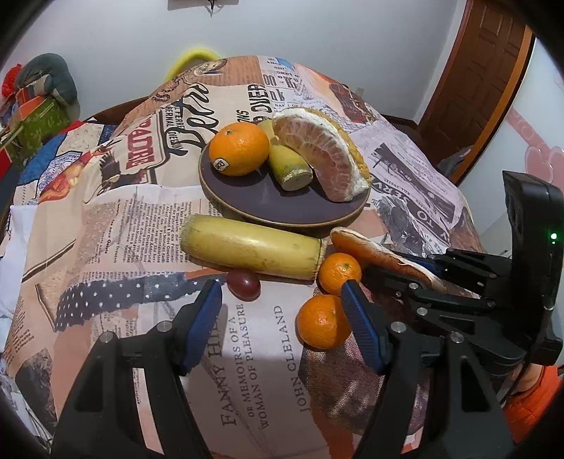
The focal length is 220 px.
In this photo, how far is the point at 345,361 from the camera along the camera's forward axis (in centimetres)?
12.7

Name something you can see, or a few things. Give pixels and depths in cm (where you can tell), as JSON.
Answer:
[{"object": "peeled pomelo wedge", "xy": [320, 155], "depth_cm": 20.0}, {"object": "dark round plate", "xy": [282, 220], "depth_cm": 18.3}, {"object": "newspaper-print cloth", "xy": [246, 353], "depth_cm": 12.5}, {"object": "red grape", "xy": [243, 285], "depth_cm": 14.6}, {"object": "wooden door", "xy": [476, 88]}]

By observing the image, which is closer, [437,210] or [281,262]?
[281,262]

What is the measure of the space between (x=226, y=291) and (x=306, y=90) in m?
0.511

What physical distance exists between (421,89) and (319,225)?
2.384 m

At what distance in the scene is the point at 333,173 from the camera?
20.3cm

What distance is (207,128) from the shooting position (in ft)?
0.989

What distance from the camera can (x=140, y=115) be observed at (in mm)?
391

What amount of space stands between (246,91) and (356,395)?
0.513m

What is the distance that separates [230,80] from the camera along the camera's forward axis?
41.2 centimetres

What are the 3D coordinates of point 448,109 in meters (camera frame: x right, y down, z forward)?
(1.576, -1.119, 1.376)

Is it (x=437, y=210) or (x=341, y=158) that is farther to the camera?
(x=437, y=210)

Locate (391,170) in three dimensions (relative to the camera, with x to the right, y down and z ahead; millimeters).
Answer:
(160, -85, 283)

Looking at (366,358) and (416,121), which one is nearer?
(366,358)

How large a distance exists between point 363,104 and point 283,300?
59.0cm

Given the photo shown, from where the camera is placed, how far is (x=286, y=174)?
0.203 meters

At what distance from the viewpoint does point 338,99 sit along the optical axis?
0.454 m

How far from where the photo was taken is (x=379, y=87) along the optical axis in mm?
1478
